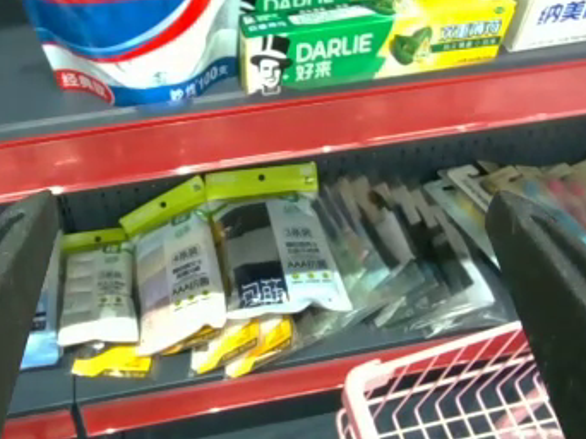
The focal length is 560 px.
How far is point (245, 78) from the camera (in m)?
0.356
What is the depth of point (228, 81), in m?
0.371
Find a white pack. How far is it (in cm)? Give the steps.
Location: (96, 306)
Opposite edges: (64, 288), (131, 285)
Size in the image = √((131 − 64)² + (288 − 285)²) = 67 px
Actual size ≈ 8.2 cm
Depth = focal length × actual size / size in the image = 560 × 8.2 / 67 = 68.5 cm
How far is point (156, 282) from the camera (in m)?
0.689
